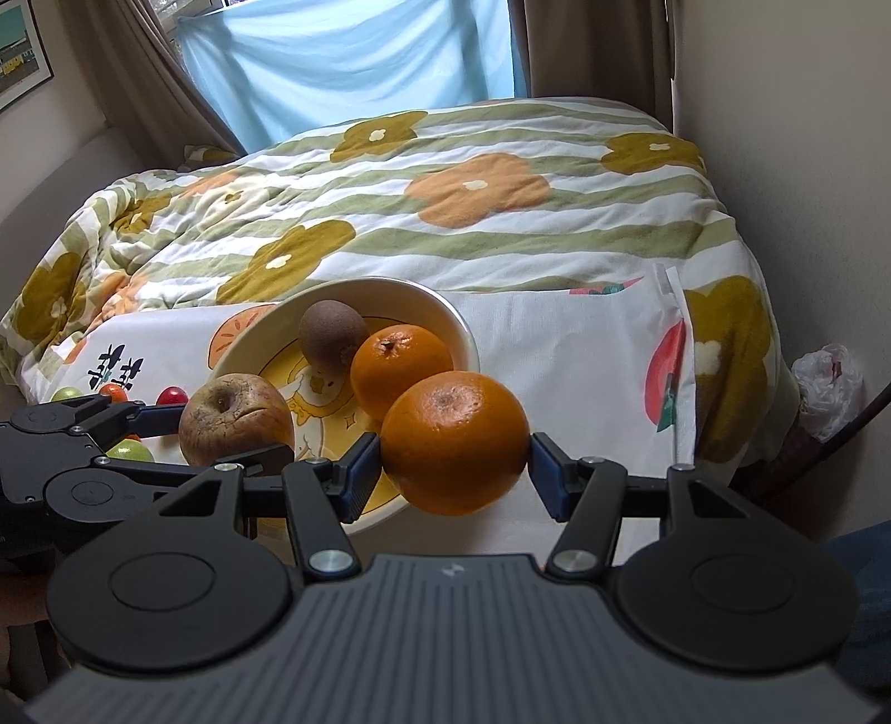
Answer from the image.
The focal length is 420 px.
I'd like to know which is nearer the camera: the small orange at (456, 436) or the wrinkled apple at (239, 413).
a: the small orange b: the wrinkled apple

a

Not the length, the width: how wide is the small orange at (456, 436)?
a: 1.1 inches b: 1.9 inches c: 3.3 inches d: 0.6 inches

b

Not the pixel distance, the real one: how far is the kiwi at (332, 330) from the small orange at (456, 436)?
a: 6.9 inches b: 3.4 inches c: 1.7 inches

a

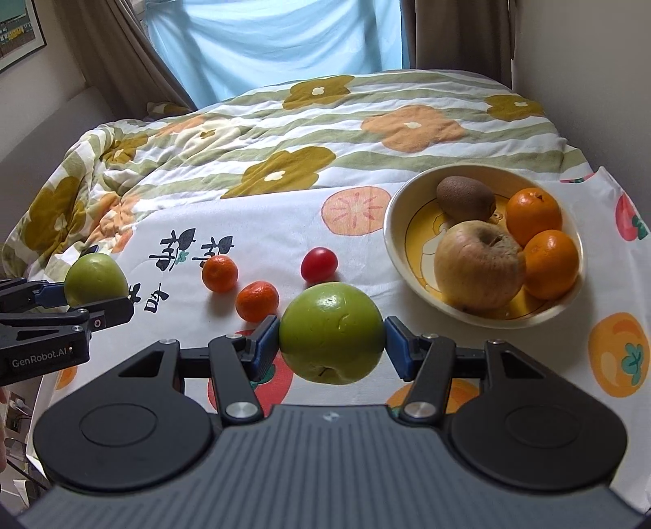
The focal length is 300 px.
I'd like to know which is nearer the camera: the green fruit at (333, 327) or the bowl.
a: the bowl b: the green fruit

b

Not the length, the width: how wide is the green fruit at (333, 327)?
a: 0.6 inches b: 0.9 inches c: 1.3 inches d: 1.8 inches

d

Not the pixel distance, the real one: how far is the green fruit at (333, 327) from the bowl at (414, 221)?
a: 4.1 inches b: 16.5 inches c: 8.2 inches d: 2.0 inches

c

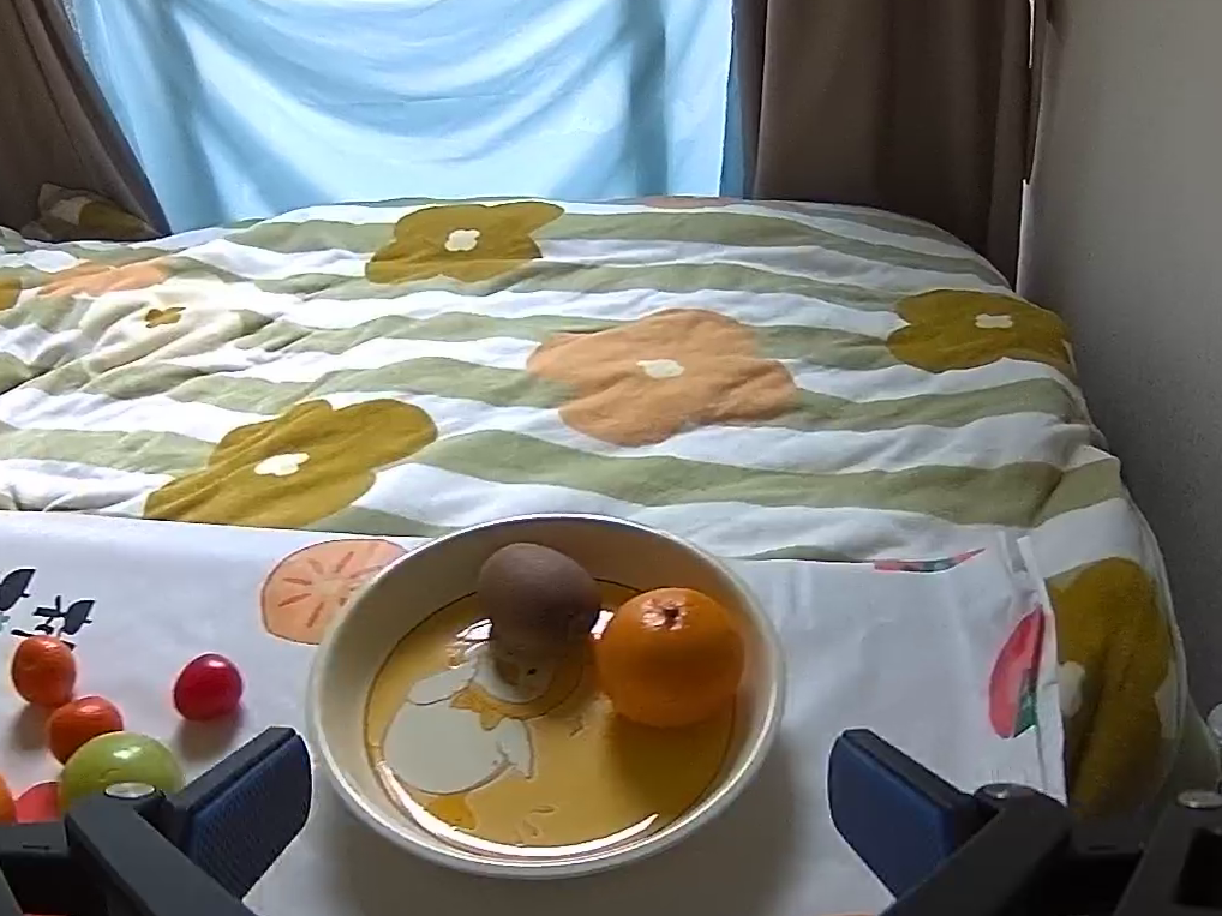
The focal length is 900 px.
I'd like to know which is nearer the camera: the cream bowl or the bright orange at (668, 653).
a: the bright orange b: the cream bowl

a

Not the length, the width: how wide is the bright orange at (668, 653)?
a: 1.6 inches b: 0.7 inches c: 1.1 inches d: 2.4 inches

d

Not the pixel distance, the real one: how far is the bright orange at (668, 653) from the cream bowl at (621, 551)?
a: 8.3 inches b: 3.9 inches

b

